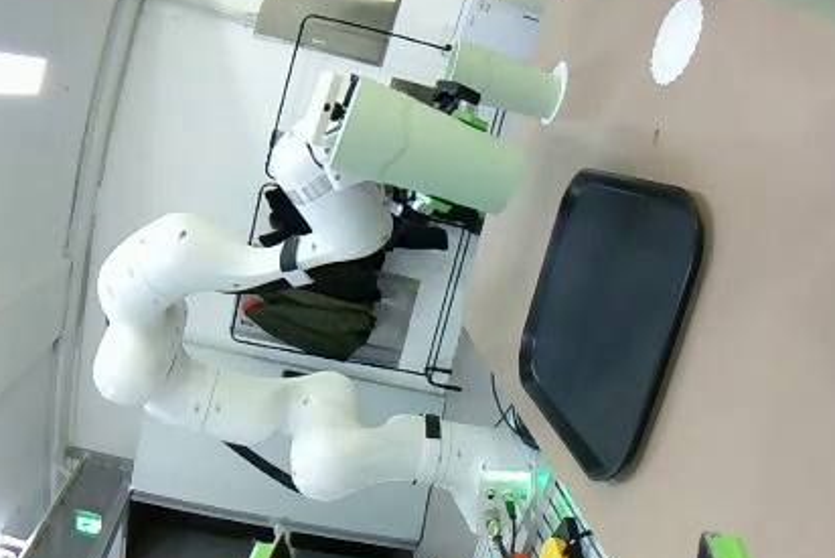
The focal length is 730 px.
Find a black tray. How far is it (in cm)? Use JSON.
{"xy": [625, 254], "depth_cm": 69.1}
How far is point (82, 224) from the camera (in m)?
3.909
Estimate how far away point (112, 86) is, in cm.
374.6
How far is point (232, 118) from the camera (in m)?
4.110
